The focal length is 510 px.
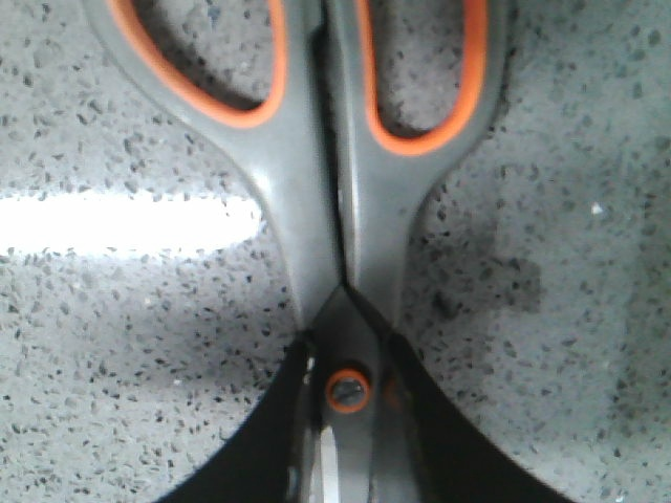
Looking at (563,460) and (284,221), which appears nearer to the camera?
(284,221)

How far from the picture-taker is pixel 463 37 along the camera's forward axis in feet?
0.34

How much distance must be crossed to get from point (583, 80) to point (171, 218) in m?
0.09

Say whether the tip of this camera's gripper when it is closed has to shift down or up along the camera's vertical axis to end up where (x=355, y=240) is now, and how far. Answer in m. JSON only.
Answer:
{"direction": "up", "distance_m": 0.032}

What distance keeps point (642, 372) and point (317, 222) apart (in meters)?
0.09

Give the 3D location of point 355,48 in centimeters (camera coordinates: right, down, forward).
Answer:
(0.3, -3.6, 9.7)

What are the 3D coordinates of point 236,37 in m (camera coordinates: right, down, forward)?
(-0.020, -0.040, 0.101)

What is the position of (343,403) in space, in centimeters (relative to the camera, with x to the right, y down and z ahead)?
(0.1, 3.5, 11.1)

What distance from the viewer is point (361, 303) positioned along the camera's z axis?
11.1cm

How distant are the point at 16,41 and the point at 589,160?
0.393 feet

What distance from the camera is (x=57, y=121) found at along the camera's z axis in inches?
4.15

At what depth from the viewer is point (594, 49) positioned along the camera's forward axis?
10.6 cm

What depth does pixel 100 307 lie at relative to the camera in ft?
0.38

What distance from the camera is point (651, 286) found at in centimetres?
11.9

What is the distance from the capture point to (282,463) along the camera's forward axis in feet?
0.23

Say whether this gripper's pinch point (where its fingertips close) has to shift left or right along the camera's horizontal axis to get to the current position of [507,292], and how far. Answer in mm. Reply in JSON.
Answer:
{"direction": "right", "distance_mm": 38}

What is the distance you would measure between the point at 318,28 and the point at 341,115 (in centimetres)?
1.6

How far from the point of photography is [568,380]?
12.4 centimetres

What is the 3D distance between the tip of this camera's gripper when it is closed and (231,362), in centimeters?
2.6

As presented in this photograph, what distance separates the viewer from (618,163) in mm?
112

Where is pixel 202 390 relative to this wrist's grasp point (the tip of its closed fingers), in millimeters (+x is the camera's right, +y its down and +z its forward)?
(-33, 3, 3)

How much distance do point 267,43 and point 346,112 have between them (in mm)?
20

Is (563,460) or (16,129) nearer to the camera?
(16,129)

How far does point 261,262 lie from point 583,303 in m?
0.07
